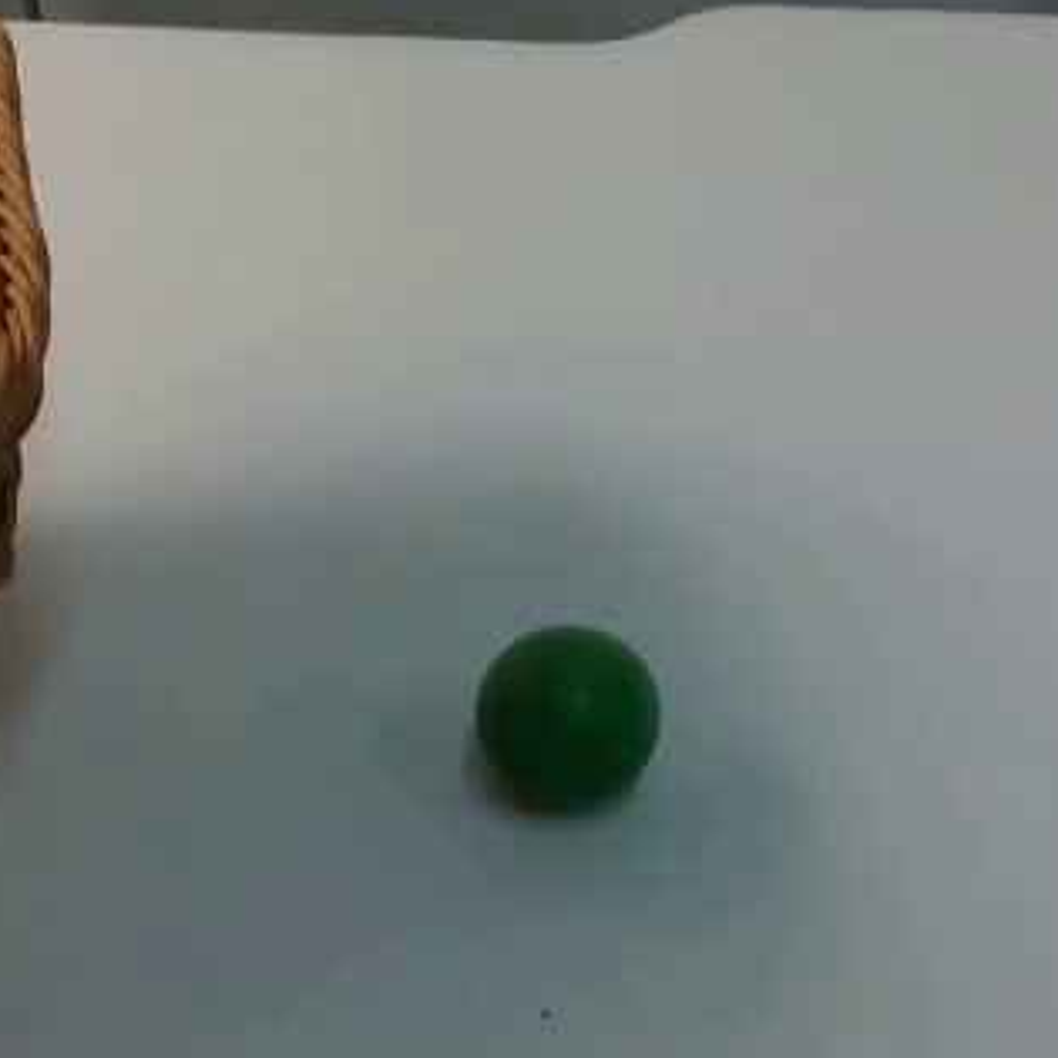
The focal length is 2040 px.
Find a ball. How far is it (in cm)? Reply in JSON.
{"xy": [565, 720], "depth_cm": 47.7}
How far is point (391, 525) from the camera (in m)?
0.576
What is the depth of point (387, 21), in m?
0.817
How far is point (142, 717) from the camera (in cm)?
53.3
